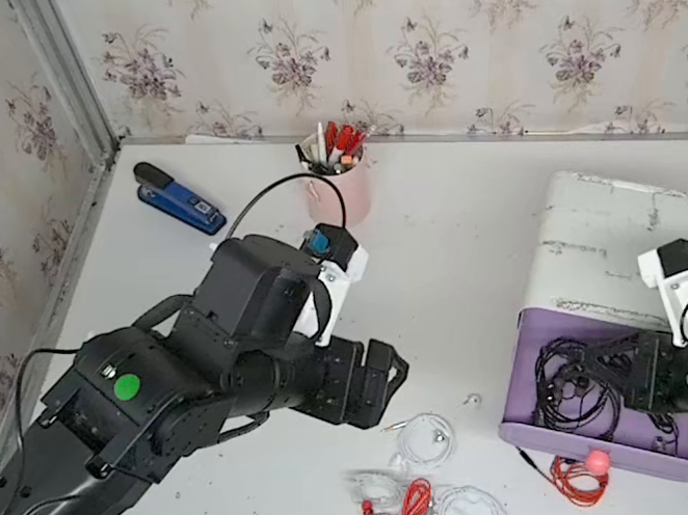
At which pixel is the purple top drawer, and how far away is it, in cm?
(553, 400), 77.0 cm
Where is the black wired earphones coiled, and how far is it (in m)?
(664, 423), 0.767 m
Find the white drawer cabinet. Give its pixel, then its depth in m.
(592, 234), 0.824 m
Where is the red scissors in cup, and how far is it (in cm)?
(345, 139), 106.2 cm
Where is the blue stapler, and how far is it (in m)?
(158, 190), 1.115 m
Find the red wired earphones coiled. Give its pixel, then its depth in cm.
(584, 482), 88.1 cm
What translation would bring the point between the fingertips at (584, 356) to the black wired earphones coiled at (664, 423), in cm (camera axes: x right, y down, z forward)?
9.0, 7.7, 5.0
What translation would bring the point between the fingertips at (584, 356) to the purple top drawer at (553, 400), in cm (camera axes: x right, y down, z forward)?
-2.2, 5.4, 5.3
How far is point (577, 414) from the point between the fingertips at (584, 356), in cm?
5.5
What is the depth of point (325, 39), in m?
1.13
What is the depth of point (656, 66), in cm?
118.7
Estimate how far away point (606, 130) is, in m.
1.27
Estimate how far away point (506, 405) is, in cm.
75.2
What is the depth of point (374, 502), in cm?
85.5
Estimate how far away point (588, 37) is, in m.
1.14
